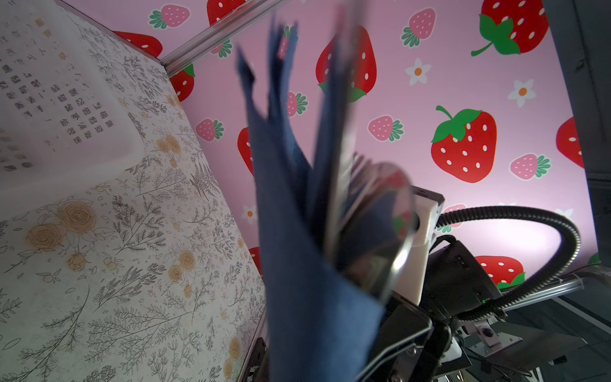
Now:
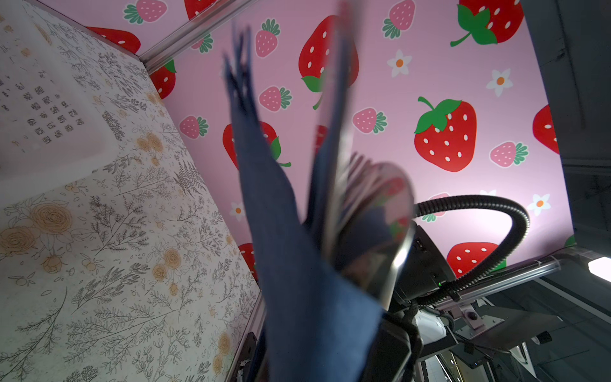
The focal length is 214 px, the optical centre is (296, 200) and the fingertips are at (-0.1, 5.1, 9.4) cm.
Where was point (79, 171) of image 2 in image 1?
[110, 171]
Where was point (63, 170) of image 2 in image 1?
[93, 170]
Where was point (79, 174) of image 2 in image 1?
[108, 175]
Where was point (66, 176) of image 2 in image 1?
[97, 176]
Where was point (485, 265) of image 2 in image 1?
[534, 283]
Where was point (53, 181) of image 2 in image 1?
[85, 181]
